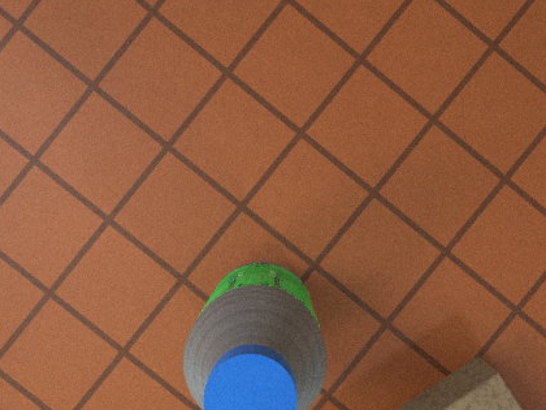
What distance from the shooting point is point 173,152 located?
35.8 cm

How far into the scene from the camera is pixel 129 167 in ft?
1.177

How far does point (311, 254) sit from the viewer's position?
359 mm

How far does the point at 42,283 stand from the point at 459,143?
0.242 m

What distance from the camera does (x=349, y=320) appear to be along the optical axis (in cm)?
36.0

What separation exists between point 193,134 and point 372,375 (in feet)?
0.545

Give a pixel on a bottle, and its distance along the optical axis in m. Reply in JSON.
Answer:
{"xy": [256, 354], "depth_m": 0.208}

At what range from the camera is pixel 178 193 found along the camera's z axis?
0.359 meters

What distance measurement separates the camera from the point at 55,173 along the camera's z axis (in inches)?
14.14

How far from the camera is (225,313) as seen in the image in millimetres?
245

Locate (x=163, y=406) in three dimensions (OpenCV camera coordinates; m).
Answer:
(-0.061, 0.112, 0.362)

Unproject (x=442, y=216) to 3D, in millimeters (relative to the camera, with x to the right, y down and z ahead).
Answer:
(94, 7, 358)

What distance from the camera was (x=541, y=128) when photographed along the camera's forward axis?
357mm
